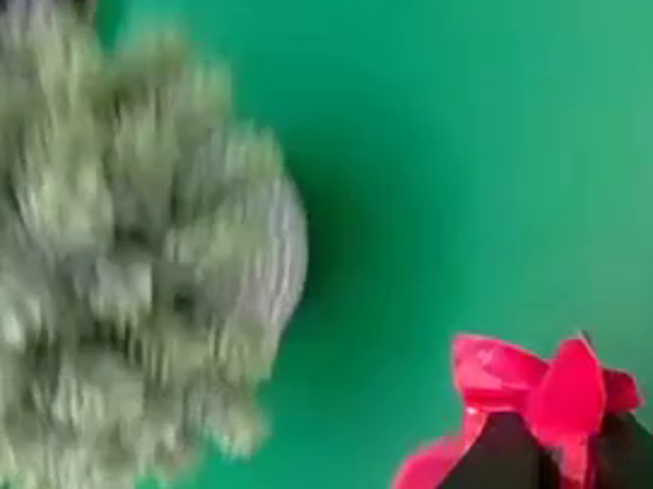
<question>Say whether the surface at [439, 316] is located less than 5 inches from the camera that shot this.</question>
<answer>no</answer>
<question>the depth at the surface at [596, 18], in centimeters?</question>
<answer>24.6 centimeters</answer>
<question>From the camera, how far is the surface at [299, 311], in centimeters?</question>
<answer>31.0 centimeters</answer>
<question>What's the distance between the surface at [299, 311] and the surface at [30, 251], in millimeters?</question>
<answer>124 millimeters</answer>
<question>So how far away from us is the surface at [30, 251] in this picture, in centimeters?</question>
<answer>20.6 centimeters</answer>
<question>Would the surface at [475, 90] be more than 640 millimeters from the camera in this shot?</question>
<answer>no</answer>
